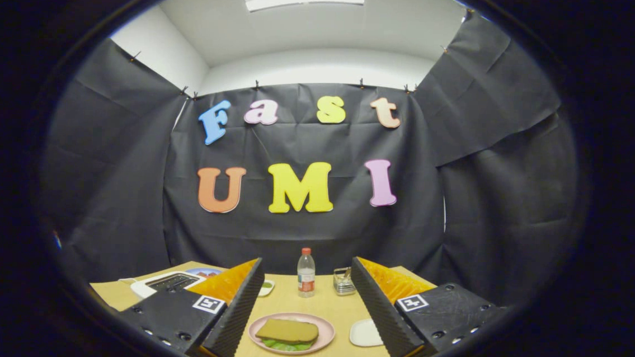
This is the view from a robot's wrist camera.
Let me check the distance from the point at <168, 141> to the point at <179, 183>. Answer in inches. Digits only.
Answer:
14.4
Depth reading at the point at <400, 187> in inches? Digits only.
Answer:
39.7
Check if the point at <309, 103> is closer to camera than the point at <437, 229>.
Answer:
no
